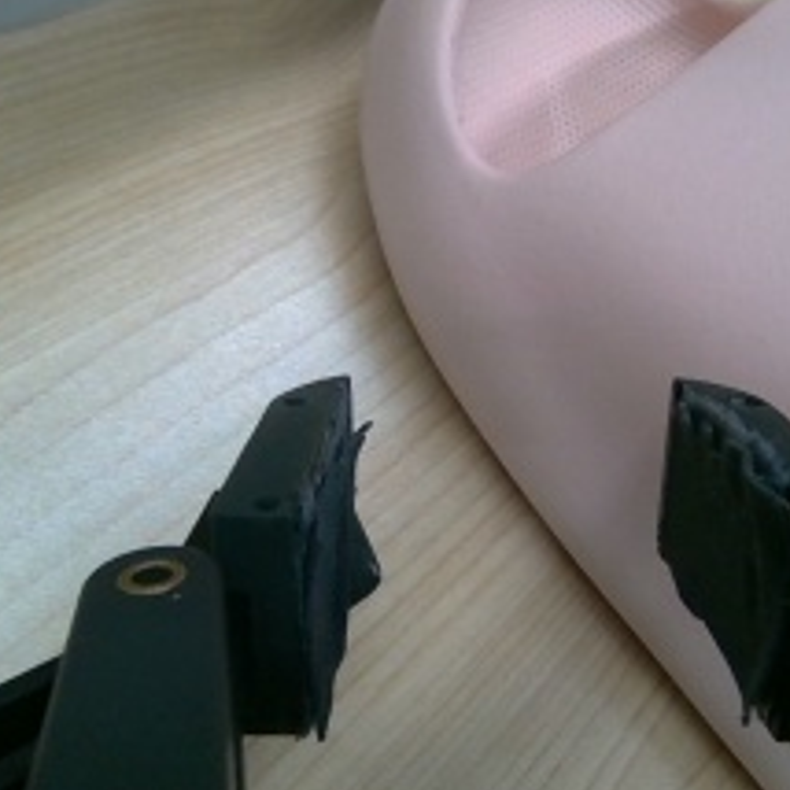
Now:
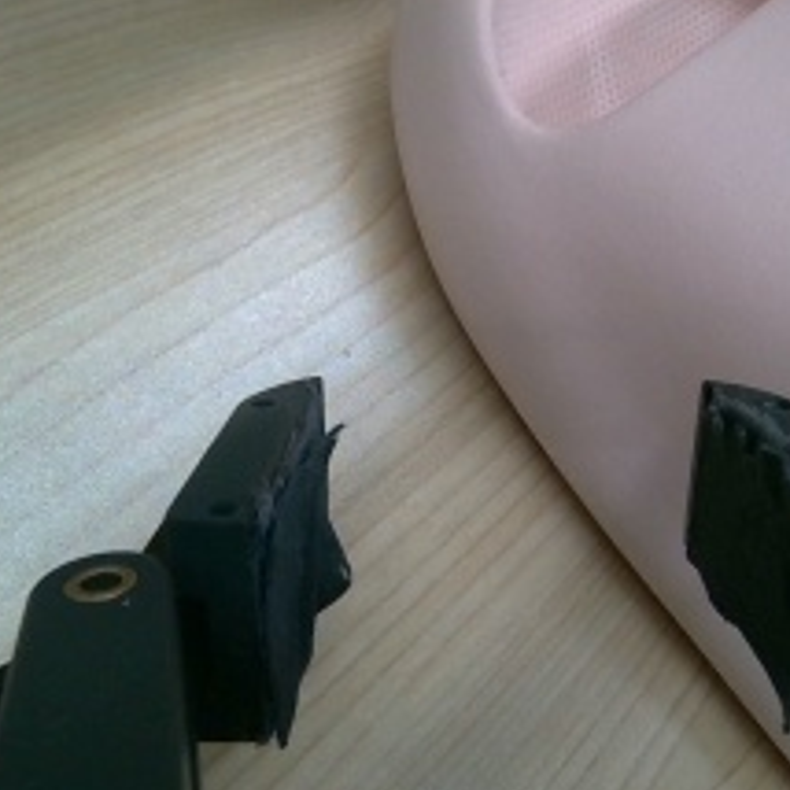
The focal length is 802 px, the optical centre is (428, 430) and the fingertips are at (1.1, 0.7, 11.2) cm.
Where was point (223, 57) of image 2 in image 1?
[206, 105]
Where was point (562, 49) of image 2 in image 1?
[523, 95]
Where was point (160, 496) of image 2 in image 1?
[143, 515]
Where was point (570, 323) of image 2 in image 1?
[527, 353]
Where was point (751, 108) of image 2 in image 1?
[692, 150]
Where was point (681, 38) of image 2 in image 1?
[639, 82]
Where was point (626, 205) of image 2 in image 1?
[577, 240]
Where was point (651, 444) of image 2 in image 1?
[605, 466]
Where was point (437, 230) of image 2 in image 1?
[403, 263]
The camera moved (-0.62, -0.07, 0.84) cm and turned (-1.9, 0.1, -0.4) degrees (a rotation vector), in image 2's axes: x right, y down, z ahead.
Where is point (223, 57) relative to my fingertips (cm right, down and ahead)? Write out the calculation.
Match in image 1: (206, 105)
Lens distortion: small
With the camera's turn undone = (206, 105) rotated by (1.9, -0.1, 0.4) degrees = (204, 72)
Disparity in x = 204 - 223 = -19 px
Pixels from centre = 204 - 428 = -224 px
Depth = (focal length * move right - pixels from centre * move ahead) / disparity = (802 * (-0.62) - (-224) * 0.84) / (-19) = (-497.24 - (-188.16)) / (-19) = -309.08 / (-19) = 16.3 cm
Right of the camera = (x - centre x) * depth / focal length = (223 - 428) * 16.3 / 802 = -4.2 cm
Down from the camera = (y - centre y) * depth / focal length = (57 - 430) * 16.3 / 802 = -7.6 cm
From the fingertips = (right, down, depth) - fingertips = (-4.2, -7.6, 16.3) - (1.1, 0.7, 11.2) = (-5.3, -8.3, 5.1) cm
Between the fingers? no
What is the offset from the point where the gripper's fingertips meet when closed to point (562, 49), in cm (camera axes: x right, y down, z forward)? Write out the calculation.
Match in image 1: (523, 95)
Lens distortion: small
With the camera's turn undone = (523, 95) rotated by (1.9, -0.1, 0.4) degrees = (525, 64)
Disparity in x = 525 - 562 = -37 px
Pixels from centre = 525 - 428 = 97 px
Depth = (focal length * move right - pixels from centre * move ahead) / disparity = (802 * (-0.62) - 97 * 0.84) / (-37) = (-497.24 - 81.48) / (-37) = -578.72 / (-37) = 15.6 cm
Right of the camera = (x - centre x) * depth / focal length = (562 - 428) * 15.6 / 802 = 2.6 cm
Down from the camera = (y - centre y) * depth / focal length = (49 - 430) * 15.6 / 802 = -7.4 cm
From the fingertips = (right, down, depth) - fingertips = (2.6, -7.4, 15.6) - (1.1, 0.7, 11.2) = (1.5, -8.1, 4.4) cm
Between the fingers? no
